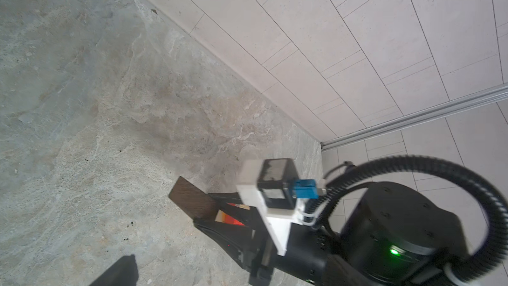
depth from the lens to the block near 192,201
26.2 cm
